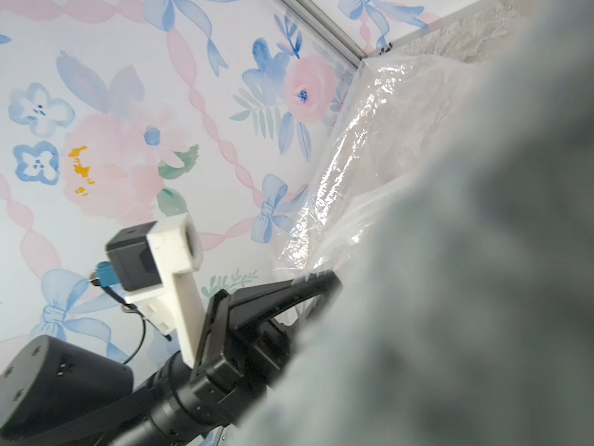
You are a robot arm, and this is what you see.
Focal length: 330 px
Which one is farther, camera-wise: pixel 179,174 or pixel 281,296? pixel 179,174
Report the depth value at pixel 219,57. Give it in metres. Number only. 0.681
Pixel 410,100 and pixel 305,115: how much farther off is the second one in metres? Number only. 0.196
